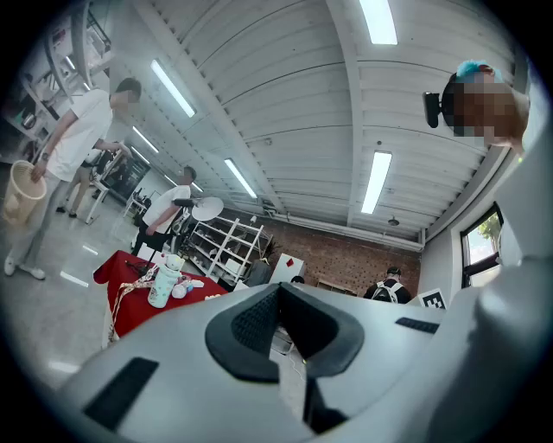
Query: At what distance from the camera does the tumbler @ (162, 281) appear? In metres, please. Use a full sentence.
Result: Looking through the camera, the tumbler @ (162, 281) is about 0.35 meters away.
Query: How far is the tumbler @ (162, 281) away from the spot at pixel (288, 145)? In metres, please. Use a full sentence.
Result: Taking depth into account, the tumbler @ (162, 281) and the spot at pixel (288, 145) are 2.25 meters apart.
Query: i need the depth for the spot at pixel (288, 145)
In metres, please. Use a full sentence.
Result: The camera sees the spot at pixel (288, 145) at a depth of 1.98 meters.
